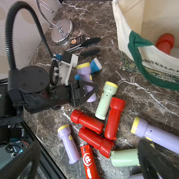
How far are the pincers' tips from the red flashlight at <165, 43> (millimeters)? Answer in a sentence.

The red flashlight at <165, 43> lies roughly 338 mm from the fingertips.

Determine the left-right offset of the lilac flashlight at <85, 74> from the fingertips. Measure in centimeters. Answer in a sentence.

Laterally, the lilac flashlight at <85, 74> lies away from the gripper tips by 1.5 cm to the left.

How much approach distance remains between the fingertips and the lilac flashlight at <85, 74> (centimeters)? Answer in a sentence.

For the fingertips to be even with the lilac flashlight at <85, 74>, the arm must advance 27.4 cm.

